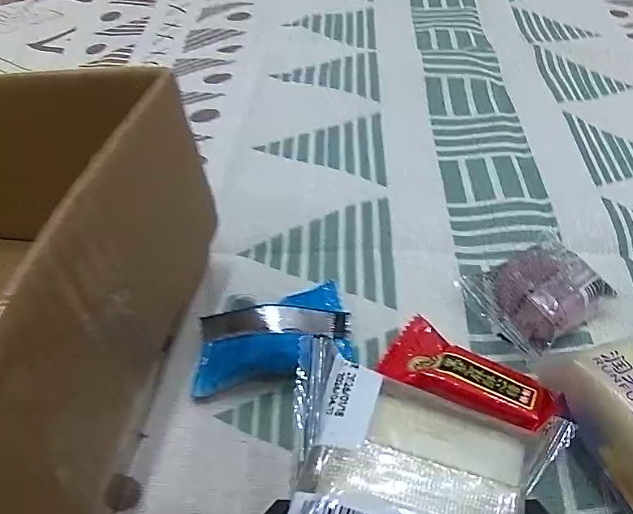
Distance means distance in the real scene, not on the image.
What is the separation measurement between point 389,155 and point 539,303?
5.38 inches

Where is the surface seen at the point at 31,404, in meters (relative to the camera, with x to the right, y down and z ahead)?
(-0.074, 0.034, 0.139)

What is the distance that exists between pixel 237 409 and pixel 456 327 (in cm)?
9.8

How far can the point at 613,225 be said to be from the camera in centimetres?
28.9

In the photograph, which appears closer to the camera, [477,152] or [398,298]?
[398,298]

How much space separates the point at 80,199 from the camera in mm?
159

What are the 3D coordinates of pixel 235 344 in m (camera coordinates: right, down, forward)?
(-0.031, 0.032, 0.225)

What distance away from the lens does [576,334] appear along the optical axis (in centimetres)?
24.2

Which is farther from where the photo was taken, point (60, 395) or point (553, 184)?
point (553, 184)

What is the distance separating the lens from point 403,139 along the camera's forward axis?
34.4 centimetres

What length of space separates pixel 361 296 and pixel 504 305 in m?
0.06

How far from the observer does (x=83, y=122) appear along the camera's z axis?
226 millimetres

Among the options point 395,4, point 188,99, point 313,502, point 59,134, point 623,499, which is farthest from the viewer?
point 395,4

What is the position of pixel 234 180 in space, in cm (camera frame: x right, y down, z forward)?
(-4.4, -4.1, 32.0)

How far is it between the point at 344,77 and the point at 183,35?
152mm

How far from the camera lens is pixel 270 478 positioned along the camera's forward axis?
20.4 cm

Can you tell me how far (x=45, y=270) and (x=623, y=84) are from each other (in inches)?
15.83

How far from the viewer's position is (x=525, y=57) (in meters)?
0.41

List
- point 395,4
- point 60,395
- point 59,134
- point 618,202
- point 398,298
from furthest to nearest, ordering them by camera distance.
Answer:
point 395,4 > point 618,202 > point 398,298 > point 59,134 > point 60,395

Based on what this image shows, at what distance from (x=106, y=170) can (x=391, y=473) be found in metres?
0.12

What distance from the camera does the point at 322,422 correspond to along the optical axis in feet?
0.45

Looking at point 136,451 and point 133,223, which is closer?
point 133,223

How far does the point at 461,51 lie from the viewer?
0.42 meters
